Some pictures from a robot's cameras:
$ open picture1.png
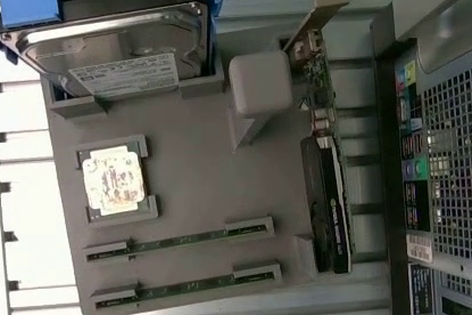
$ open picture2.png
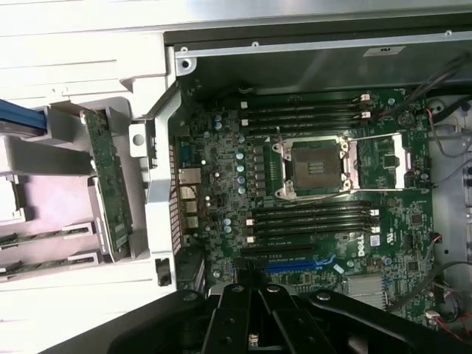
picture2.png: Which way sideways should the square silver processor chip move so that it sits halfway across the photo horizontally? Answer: left
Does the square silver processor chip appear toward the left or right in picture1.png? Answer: left
